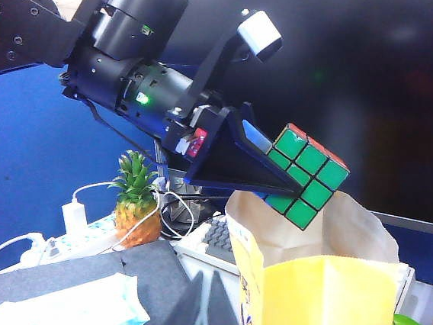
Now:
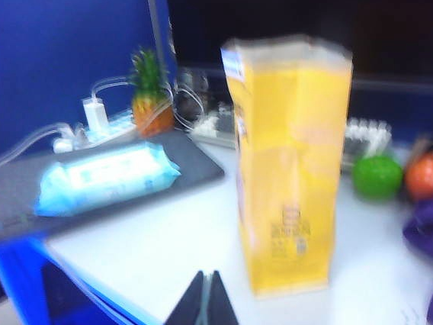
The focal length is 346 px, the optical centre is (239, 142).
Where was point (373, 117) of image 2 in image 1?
hidden
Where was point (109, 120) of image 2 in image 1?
[89, 222]
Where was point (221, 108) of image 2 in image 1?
[215, 212]
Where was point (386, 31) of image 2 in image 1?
[403, 160]
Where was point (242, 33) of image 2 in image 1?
hidden
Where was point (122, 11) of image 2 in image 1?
hidden
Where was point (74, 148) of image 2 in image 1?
[40, 262]
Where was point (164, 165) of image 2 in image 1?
[132, 306]
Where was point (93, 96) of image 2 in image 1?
[74, 195]
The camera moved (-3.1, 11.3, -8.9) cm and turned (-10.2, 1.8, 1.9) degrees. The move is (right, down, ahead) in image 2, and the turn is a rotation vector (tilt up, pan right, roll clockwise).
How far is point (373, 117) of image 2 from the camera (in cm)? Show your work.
Match in image 1: hidden, so can't triangulate
Depth by eye ~ 77.4 cm
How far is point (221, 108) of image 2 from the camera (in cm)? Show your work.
Match in image 1: (215, 212)
Lens distortion: small
Corrected for the turn = (215, 212) rotated by (10.2, -1.8, -1.9) degrees = (206, 150)
Disparity in y = 150 - 108 = 42 px
Pixels from centre = 150 - 142 = 8 px
Depth = (focal length * move down - pixels from centre * move ahead) / disparity = (346 * 11.3 - 8 * (-8.9)) / 42 = (3909.8 - (-71.2)) / 42 = 3981 / 42 = 94.8 cm
